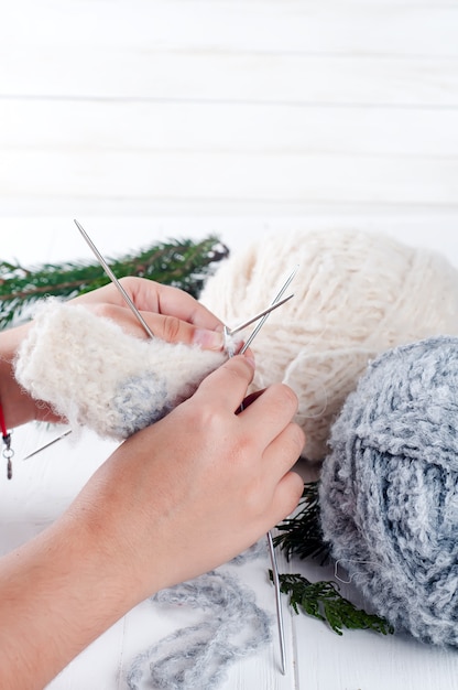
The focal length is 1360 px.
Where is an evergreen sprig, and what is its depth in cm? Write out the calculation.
Location: (328, 605)
Endpoints: (270, 577), (391, 633)
Size in the image = sqrt((391 - 270)^2 + (633 - 577)^2) = 133 px
True size: about 7.3 cm
Depth = focal length * true size / size in the image = 1360 * 7.3 / 133 = 74.6 cm
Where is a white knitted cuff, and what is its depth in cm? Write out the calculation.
Location: (106, 372)
Endpoints: (18, 354), (194, 389)
Size in the image = sqrt((194 - 18)^2 + (389 - 354)^2) = 179 px
True size: about 9.1 cm
Depth = focal length * true size / size in the image = 1360 * 9.1 / 179 = 69.1 cm
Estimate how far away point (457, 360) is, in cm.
74.4
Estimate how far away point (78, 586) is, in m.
0.657
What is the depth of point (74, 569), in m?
0.659
